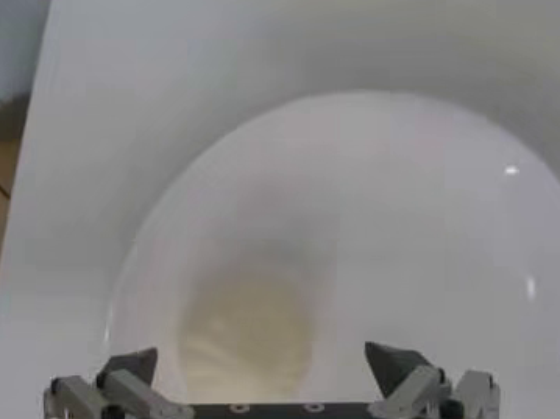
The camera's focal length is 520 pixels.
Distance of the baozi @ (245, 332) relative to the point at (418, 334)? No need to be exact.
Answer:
11 cm
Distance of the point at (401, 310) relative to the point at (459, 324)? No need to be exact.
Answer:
4 cm
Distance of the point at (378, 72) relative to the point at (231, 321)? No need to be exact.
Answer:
18 cm
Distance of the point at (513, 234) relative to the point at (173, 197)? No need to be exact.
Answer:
21 cm
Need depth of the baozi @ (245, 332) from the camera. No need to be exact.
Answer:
30 cm
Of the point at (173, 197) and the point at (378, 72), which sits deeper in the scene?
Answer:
the point at (378, 72)
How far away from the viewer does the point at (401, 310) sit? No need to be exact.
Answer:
33 cm
